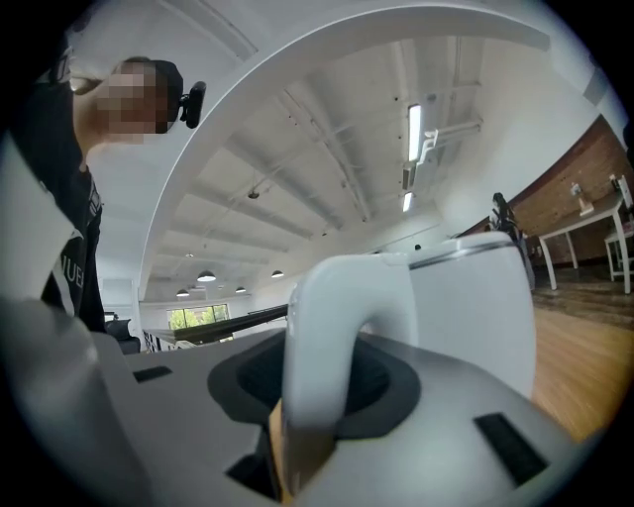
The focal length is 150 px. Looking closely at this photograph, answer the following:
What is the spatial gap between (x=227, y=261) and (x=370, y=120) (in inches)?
275.36

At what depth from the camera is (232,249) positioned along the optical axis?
18.973 feet

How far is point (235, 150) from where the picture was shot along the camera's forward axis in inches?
86.97

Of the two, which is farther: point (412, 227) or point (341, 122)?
point (412, 227)

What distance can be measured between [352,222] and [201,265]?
274.03 inches

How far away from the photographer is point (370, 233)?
6.204 meters

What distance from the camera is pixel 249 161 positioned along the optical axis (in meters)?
2.518

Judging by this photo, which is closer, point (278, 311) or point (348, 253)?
point (278, 311)

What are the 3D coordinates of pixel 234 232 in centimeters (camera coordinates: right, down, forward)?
(-314.3, -82.7, 504.8)

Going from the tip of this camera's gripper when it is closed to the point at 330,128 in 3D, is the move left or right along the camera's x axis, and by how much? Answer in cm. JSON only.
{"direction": "right", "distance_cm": 20.1}

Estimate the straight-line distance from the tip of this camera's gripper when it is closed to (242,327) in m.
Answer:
1.005

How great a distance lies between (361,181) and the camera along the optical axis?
12.861 feet

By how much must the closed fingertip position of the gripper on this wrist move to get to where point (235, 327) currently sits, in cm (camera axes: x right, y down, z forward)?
(-53.0, 41.4, 71.9)

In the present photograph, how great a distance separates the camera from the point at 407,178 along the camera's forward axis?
2.955 metres

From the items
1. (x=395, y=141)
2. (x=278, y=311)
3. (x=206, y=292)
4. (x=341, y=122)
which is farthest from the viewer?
(x=206, y=292)

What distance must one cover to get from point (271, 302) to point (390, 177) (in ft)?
25.738

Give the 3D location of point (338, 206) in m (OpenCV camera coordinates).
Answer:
(0.683, -1.723, 5.163)

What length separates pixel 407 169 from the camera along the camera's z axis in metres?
2.674

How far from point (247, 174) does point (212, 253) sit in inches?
160.10

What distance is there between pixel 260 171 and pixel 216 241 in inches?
139.88

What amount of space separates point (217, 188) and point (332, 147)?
2.839m

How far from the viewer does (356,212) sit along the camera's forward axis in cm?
581.4

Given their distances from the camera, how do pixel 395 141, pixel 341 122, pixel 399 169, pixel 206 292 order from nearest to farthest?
pixel 341 122, pixel 395 141, pixel 399 169, pixel 206 292

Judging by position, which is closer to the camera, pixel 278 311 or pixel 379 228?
pixel 278 311

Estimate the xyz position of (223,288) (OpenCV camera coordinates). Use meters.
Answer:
(-5.095, 1.819, 7.029)

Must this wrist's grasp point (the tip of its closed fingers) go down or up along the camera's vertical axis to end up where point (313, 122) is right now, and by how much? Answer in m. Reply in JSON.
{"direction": "up", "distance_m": 2.195}

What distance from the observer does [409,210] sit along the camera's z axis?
551.8 cm
